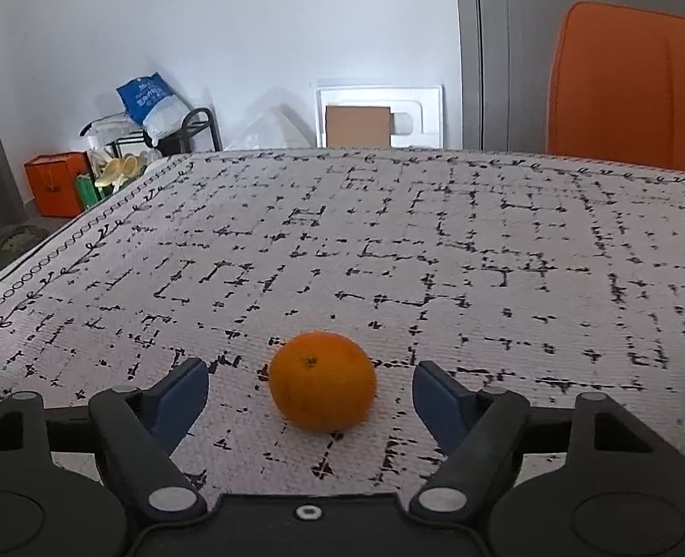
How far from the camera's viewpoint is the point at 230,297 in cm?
25.5

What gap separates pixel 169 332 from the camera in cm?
23.3

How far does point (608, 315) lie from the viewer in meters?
0.214

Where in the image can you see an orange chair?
[666,97]

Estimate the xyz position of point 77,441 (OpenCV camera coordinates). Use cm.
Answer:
(-5.2, 3.3, 7.7)

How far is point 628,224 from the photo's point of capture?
0.279m

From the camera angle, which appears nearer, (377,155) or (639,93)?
(377,155)

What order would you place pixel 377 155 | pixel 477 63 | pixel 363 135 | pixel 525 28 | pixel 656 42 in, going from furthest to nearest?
pixel 363 135
pixel 477 63
pixel 525 28
pixel 656 42
pixel 377 155

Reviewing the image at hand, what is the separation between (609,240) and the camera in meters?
0.269

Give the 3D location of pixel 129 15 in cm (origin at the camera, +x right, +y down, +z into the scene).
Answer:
(-90.5, -112.8, 159.0)

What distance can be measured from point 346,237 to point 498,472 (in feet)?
0.804

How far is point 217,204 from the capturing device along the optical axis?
37.1 cm

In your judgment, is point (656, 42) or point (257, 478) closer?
point (257, 478)

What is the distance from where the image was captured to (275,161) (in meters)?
0.441

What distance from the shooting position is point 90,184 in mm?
1906

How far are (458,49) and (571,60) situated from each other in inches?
39.84

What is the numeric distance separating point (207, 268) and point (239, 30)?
5.273ft

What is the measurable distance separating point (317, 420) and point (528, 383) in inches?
3.68
